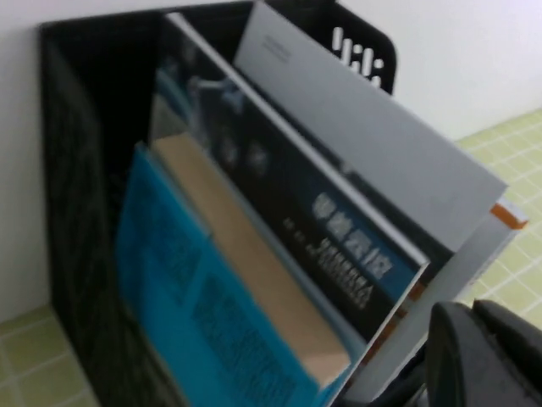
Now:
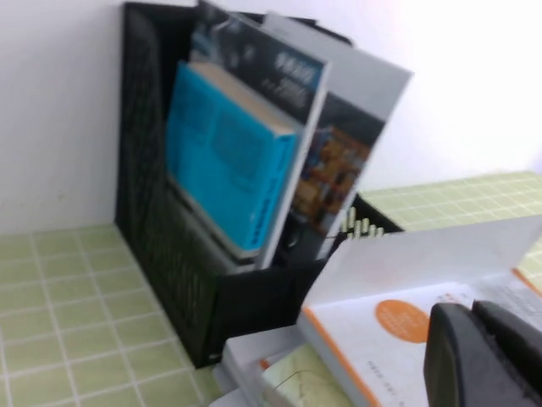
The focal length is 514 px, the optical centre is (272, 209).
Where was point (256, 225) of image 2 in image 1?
out of view
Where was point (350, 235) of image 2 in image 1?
hidden
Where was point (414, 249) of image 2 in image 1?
out of view
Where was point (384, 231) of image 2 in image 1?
hidden
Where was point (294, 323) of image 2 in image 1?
out of view
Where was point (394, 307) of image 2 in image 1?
out of view
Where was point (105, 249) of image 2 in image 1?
[42, 362]
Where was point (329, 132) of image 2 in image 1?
hidden
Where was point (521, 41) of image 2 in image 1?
out of view
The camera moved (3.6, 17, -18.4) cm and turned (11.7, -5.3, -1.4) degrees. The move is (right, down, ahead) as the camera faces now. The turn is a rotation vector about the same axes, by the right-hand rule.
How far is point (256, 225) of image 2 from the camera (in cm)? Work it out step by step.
In image 1: out of view, so can't triangulate
Estimated depth ≈ 42.4 cm
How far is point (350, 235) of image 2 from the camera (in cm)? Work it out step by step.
In image 1: hidden, so can't triangulate
Estimated depth ≈ 66.5 cm
